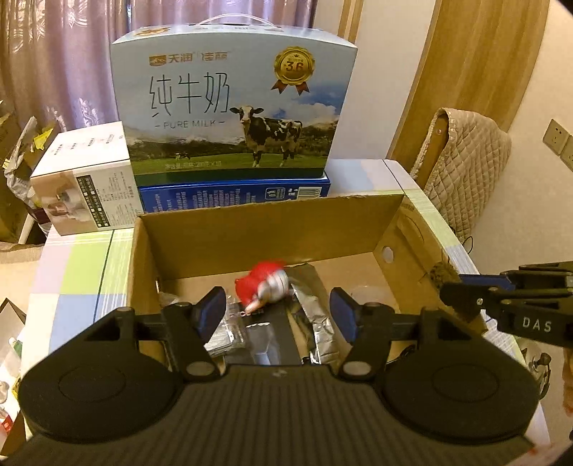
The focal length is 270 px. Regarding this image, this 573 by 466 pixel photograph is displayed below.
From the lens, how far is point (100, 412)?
37 mm

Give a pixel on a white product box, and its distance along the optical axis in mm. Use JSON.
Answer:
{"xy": [82, 179], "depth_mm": 298}

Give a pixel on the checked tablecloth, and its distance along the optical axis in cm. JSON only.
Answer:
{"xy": [78, 265], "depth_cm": 33.0}

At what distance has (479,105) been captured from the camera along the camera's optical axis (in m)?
0.538

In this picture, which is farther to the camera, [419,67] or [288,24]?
[288,24]

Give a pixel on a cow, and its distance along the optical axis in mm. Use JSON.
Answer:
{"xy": [255, 129], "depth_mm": 311}

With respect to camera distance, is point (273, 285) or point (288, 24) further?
point (288, 24)

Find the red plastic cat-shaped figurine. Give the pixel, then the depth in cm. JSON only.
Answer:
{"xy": [264, 287], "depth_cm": 26.8}

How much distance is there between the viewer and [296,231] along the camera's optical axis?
32.9cm

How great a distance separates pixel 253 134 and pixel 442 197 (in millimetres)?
610

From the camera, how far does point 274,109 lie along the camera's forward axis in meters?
0.294

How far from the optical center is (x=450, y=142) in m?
0.540

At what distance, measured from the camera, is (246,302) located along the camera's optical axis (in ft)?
0.916

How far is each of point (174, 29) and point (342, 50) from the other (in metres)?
0.192

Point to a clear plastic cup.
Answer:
(365, 292)

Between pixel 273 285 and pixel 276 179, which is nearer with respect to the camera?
pixel 273 285

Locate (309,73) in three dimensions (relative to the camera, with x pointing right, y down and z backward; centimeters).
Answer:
(3.4, -17.4, -26.6)

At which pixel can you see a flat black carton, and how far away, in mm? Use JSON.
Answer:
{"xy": [268, 340], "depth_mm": 267}

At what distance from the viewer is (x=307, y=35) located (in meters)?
0.244

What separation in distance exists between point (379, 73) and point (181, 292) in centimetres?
71.1

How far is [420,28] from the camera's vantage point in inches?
16.26

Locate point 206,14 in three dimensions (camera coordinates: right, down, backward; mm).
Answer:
(-333, -976, -900)

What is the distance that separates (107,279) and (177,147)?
21.6 cm
